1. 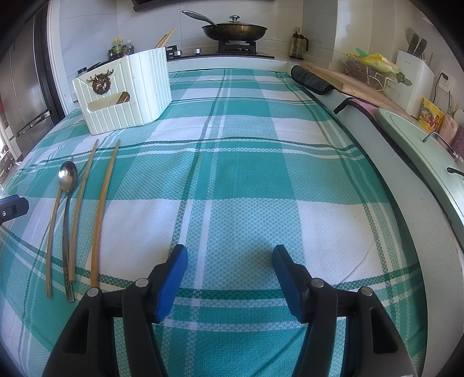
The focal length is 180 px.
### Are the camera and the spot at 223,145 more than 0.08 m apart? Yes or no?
yes

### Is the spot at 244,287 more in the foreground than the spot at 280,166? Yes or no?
yes

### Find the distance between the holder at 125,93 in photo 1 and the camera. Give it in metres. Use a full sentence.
The scene depth at the holder at 125,93 in photo 1 is 0.203 m.

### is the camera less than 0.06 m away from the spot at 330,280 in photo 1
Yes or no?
no

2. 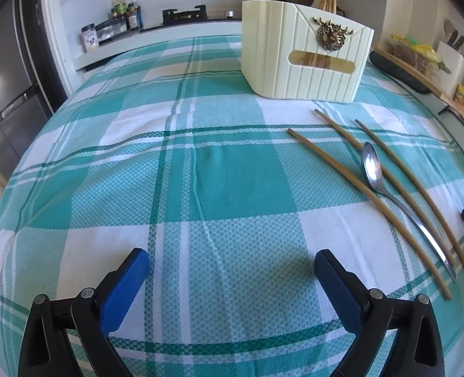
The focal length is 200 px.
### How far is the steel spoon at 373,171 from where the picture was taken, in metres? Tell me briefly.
The depth of the steel spoon at 373,171 is 0.137 m.

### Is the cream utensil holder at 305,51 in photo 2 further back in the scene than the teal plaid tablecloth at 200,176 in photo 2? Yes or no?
yes

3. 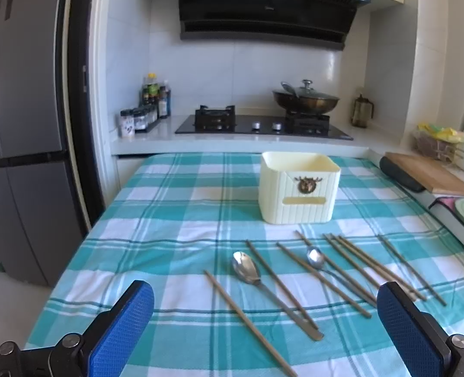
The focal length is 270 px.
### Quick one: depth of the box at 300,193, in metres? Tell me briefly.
The depth of the box at 300,193 is 0.540 m.

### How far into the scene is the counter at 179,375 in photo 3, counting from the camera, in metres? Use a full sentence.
The z-distance from the camera to the counter at 179,375 in photo 3 is 0.260 m.

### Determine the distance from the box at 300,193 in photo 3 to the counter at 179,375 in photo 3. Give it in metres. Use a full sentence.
The vector from the box at 300,193 in photo 3 to the counter at 179,375 in photo 3 has a length of 0.409 m.

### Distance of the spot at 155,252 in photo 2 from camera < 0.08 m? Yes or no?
no

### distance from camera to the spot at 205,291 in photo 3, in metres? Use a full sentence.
The spot at 205,291 in photo 3 is at a depth of 0.395 m.

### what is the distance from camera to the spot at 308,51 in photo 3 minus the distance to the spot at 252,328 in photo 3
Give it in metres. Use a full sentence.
The range offset of the spot at 308,51 in photo 3 beyond the spot at 252,328 in photo 3 is 1.013 m.

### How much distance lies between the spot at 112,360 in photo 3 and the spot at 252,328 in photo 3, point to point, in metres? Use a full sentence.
The distance of the spot at 112,360 in photo 3 from the spot at 252,328 in photo 3 is about 0.297 m.

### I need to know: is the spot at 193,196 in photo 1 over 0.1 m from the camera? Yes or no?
yes

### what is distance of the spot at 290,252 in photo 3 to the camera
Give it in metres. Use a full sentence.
The distance between the lens and the spot at 290,252 in photo 3 is 0.481 m.

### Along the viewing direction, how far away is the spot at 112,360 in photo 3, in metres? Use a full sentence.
Looking through the camera, the spot at 112,360 in photo 3 is about 0.070 m away.

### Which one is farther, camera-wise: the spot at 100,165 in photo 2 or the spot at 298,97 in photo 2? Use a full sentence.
Between the spot at 100,165 in photo 2 and the spot at 298,97 in photo 2, the more distant from the lens is the spot at 298,97 in photo 2.

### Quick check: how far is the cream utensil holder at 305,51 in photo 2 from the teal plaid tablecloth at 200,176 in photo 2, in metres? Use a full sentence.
The 3D distance between the cream utensil holder at 305,51 in photo 2 and the teal plaid tablecloth at 200,176 in photo 2 comes to 0.182 m.

